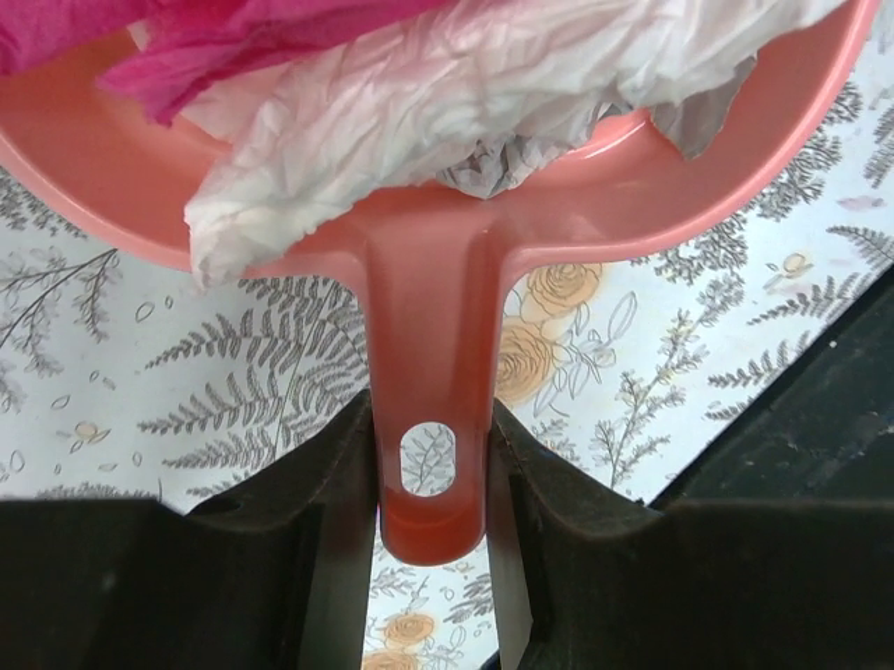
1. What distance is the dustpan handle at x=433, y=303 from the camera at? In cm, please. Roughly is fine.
10 centimeters
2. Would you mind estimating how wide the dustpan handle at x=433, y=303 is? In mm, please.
25 millimeters
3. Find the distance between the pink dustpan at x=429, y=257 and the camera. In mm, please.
101 millimeters
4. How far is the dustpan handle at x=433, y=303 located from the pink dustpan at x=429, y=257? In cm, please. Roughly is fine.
1 centimeter
